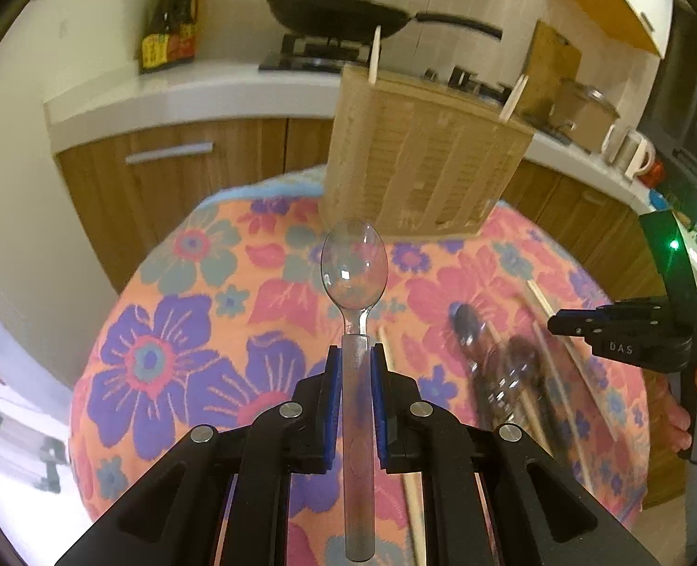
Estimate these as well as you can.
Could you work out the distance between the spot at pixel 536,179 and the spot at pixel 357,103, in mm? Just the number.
524
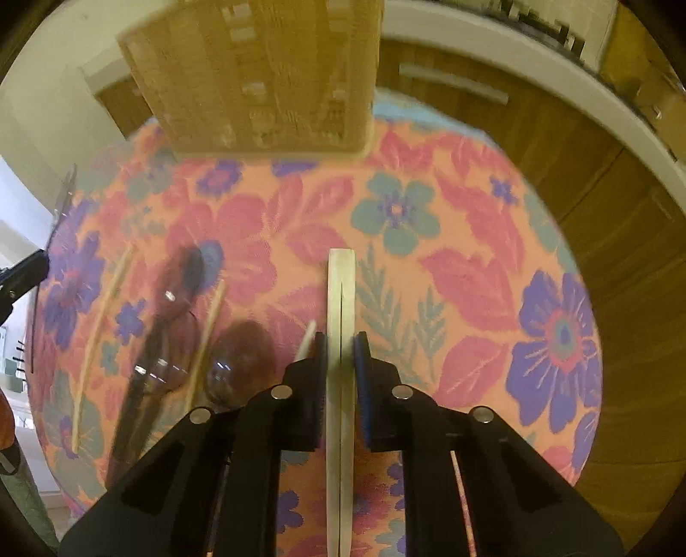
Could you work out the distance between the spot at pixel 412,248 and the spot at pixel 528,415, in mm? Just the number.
134
